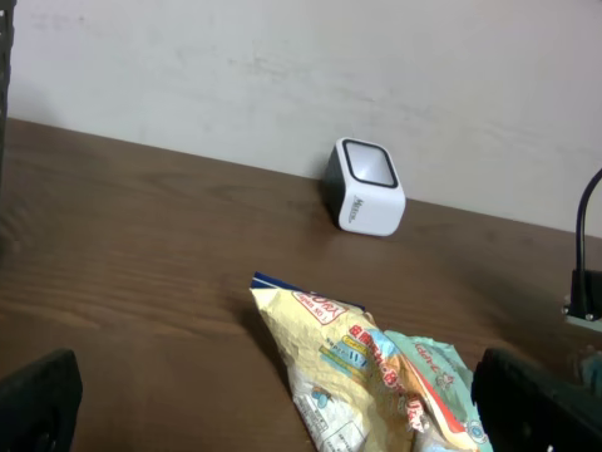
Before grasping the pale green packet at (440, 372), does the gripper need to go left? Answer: no
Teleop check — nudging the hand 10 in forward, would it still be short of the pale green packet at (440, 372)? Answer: no
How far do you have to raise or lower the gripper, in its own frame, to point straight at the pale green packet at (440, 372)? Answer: down 4.9 in
